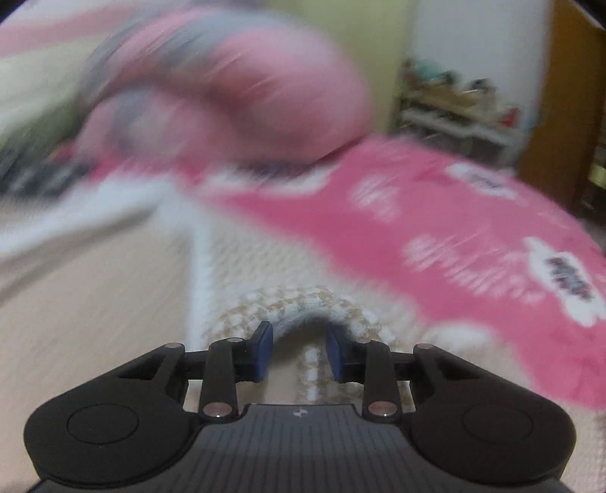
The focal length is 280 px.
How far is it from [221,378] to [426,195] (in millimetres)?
458

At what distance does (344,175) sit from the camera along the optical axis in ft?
1.56

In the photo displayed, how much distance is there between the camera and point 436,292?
251mm

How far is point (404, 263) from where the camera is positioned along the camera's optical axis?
284 mm

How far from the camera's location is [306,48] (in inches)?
14.96

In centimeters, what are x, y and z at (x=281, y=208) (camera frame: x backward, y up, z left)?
(-35.9, 6.7, 2.6)

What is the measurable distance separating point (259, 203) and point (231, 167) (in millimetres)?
149

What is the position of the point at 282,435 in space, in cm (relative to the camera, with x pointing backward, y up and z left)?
(-5.2, -3.7, 0.4)

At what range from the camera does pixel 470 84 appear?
1425 millimetres

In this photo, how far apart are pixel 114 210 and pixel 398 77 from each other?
5.864ft

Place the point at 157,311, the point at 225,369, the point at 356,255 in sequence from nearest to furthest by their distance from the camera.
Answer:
the point at 225,369 < the point at 157,311 < the point at 356,255

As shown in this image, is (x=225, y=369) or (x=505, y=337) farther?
(x=505, y=337)

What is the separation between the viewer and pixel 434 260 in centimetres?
29.2

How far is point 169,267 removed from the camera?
0.24m

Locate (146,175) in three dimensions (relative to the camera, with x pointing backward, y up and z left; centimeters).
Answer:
(-43.8, 15.3, 27.9)

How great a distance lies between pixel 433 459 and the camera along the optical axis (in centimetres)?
4.1

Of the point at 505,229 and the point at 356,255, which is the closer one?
the point at 356,255

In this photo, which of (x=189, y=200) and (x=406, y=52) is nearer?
(x=189, y=200)

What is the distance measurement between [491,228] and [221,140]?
1.562 ft

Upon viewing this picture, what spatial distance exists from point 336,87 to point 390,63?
1401 mm

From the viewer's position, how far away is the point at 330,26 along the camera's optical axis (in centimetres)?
134.0

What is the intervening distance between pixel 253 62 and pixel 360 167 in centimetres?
28.3

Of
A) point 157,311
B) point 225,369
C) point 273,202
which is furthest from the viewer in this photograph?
point 273,202
